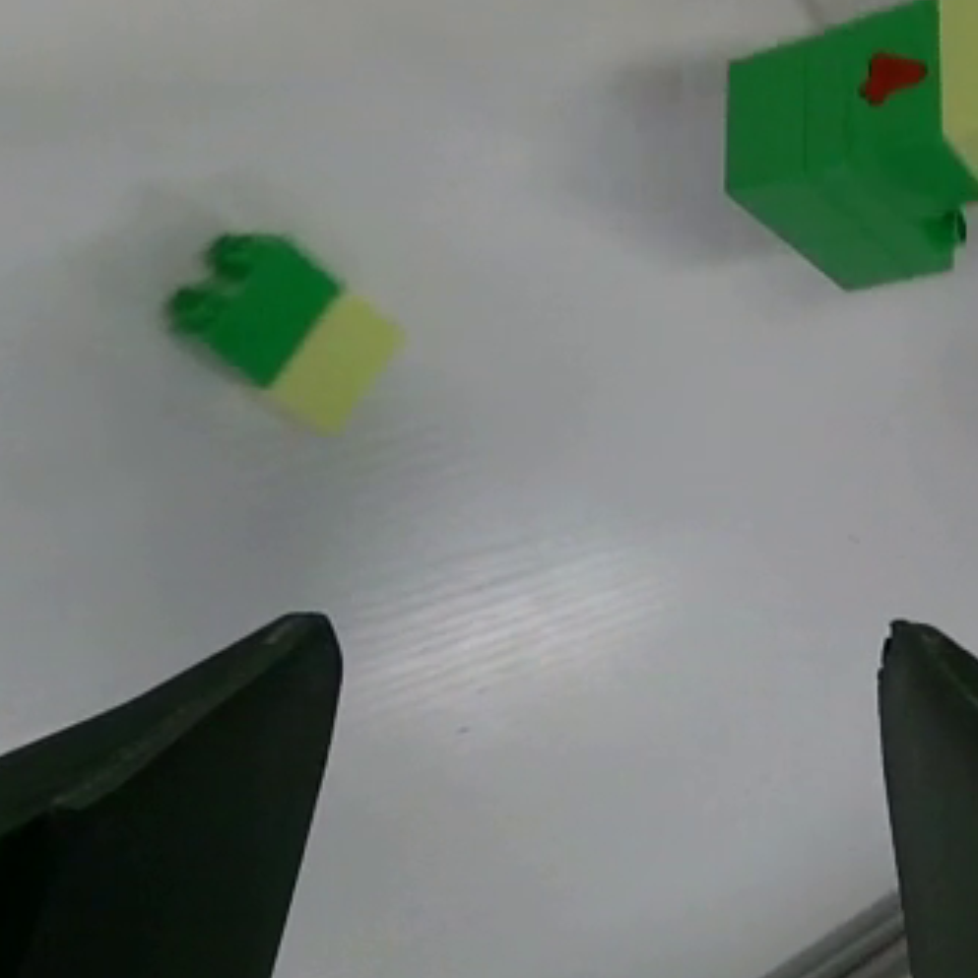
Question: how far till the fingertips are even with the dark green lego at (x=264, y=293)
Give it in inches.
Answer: 4.9 inches.

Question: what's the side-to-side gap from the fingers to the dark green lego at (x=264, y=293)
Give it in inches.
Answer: 3.1 inches to the left.

